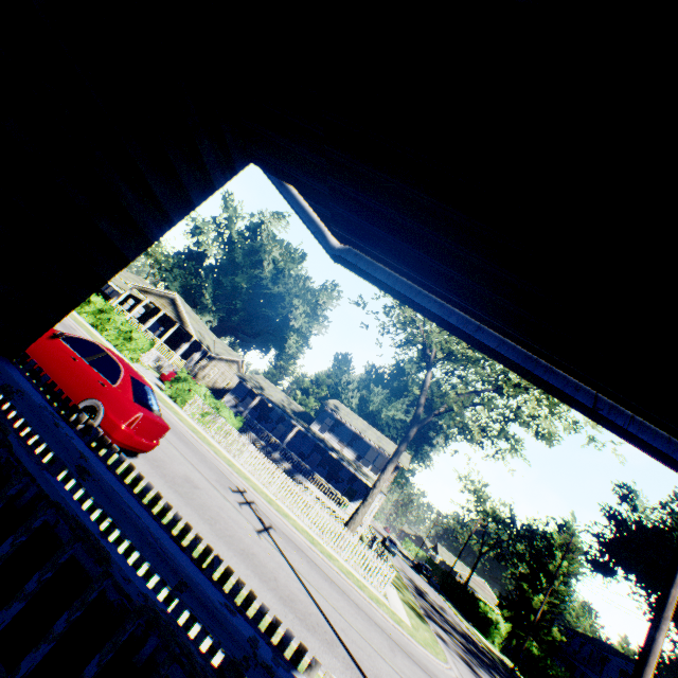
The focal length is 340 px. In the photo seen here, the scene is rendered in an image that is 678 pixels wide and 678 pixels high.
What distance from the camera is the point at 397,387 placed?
59.9m

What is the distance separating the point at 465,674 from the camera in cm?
1541

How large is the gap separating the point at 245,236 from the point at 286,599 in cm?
7332

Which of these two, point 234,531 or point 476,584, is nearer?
point 234,531

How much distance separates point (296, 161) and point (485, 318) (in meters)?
1.93

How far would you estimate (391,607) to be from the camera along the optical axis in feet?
51.0

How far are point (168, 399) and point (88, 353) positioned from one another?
13026 millimetres

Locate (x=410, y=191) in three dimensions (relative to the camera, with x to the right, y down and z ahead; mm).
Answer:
(456, -942, 2160)

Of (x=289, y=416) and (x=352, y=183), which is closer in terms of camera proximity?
(x=352, y=183)

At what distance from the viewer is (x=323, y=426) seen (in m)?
37.8

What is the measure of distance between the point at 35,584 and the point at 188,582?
80 centimetres

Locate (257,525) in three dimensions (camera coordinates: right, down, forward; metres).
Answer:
(-2.80, 6.46, 11.71)

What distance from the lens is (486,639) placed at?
122 feet

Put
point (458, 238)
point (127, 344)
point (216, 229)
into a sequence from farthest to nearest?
point (216, 229)
point (127, 344)
point (458, 238)

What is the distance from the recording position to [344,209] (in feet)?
8.97

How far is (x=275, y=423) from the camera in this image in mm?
37812

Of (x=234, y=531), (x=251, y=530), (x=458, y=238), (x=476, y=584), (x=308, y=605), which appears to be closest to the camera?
(x=458, y=238)

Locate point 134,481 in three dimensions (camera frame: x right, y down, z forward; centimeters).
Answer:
(-275, 191, 455)

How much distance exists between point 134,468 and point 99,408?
161 inches

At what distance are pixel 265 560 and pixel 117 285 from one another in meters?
37.4

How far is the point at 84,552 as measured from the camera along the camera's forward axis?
4.19 meters

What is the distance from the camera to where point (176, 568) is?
1.70m

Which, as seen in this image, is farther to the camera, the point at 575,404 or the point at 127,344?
the point at 127,344
